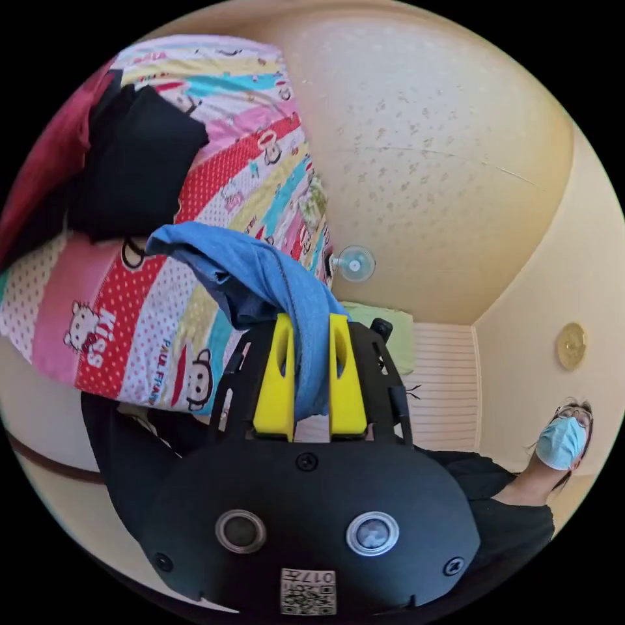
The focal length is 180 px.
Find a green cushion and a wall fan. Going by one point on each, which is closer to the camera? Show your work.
Green cushion: pixel (403, 338), depth ≈ 232.8 cm
Wall fan: pixel (355, 263), depth ≈ 157.7 cm
Depths: 157.7 < 232.8
Closer: wall fan
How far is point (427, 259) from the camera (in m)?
1.617
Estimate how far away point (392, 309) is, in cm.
255.2
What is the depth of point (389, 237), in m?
1.529
